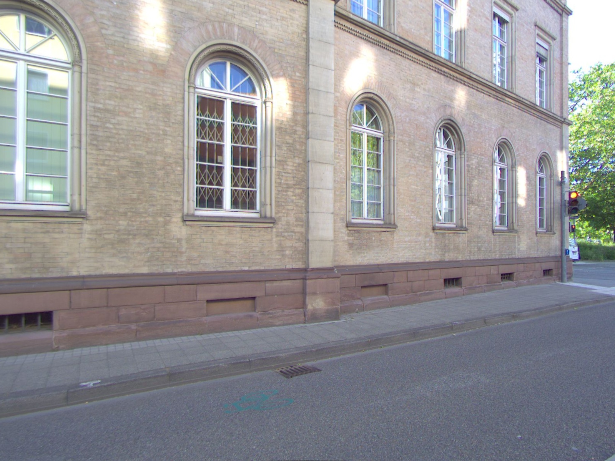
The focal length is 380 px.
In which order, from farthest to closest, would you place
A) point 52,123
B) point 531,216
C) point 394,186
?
point 531,216 → point 394,186 → point 52,123

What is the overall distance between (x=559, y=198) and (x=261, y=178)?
1259cm

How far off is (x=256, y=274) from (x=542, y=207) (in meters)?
12.6

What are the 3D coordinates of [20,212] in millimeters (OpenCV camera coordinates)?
(-3750, -229, 4970)

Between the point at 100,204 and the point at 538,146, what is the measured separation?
1423cm

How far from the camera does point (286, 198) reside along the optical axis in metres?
6.83

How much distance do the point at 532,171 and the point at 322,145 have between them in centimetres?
984

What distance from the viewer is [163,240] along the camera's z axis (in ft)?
19.1

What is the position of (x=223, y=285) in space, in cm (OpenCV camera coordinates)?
(-136, 86, 614)

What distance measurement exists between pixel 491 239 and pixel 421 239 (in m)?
3.49

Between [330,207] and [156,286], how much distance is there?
11.7 feet

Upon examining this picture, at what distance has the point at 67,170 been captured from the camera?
532 cm

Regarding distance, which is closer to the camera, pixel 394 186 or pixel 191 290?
pixel 191 290

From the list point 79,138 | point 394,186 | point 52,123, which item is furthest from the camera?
point 394,186

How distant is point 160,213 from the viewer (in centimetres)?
586

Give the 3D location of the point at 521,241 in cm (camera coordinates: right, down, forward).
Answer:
(723, 36, 1272)

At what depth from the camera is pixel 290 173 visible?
6.84m

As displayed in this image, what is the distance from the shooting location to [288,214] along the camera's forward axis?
684 cm

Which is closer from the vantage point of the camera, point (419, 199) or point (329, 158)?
point (329, 158)

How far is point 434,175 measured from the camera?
1022 centimetres

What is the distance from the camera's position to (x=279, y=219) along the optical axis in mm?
6769

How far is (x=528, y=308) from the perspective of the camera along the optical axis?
27.7ft

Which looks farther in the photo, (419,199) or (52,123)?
(419,199)
